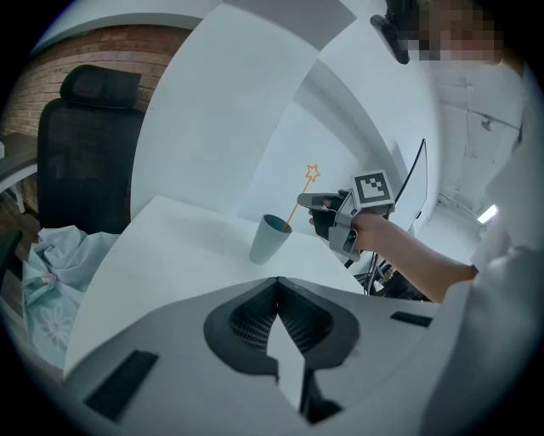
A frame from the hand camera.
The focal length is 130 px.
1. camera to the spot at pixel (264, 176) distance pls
around 62.2 cm
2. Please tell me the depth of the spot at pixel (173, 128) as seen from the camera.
around 27.4 cm
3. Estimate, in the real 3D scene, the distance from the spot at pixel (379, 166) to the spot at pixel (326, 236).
around 105.4 cm
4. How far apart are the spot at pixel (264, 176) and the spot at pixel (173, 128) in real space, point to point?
around 43.2 cm
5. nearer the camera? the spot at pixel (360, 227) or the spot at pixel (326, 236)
the spot at pixel (360, 227)
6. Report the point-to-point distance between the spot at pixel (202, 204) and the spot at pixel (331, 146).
around 72.3 cm
